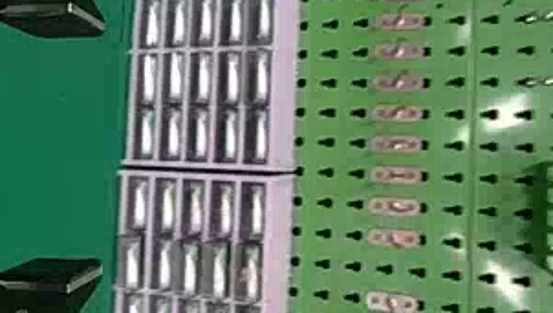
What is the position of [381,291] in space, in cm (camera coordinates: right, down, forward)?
(14.4, 18.6, 54.4)

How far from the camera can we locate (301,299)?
22.45 inches

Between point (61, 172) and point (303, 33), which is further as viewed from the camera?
point (303, 33)

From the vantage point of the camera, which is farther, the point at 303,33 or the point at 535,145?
the point at 303,33

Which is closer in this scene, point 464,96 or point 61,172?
point 61,172

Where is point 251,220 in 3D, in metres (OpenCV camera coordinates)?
(-0.028, 0.073, 0.456)

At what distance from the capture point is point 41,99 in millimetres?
409

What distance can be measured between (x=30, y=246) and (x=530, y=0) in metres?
0.669

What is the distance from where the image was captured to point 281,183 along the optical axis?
510 millimetres

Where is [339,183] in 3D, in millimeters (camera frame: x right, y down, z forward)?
(90, 39, 565)

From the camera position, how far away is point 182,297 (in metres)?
0.477

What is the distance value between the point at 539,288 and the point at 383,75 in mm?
340

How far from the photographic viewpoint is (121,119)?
53.5cm

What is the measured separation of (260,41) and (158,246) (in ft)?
0.950

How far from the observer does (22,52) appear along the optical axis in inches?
15.13

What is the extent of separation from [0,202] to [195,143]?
0.222 meters

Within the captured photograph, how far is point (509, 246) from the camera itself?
50.8cm

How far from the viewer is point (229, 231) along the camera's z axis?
461 mm

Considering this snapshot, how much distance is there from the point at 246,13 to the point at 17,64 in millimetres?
266

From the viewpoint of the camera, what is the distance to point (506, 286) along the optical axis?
0.507 meters

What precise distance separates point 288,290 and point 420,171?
24.9cm
